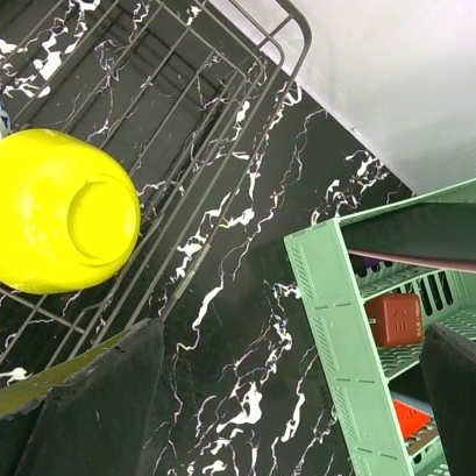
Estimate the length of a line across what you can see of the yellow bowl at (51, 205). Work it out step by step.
True size ≈ 10.3 cm
Edge pixels: (19, 289), (82, 142)
Apparent size = √((82 - 19)² + (289 - 142)²) = 160 px
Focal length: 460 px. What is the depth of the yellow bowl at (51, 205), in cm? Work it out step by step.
Distance = focal length × true size / apparent size = 460 × 10.3 / 160 = 29.6 cm
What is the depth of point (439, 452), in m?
0.582
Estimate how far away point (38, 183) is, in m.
0.268
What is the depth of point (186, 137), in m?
0.451
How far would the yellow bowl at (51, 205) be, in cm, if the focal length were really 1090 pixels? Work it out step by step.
Distance = focal length × true size / apparent size = 1090 × 10.3 / 160 = 70.2 cm
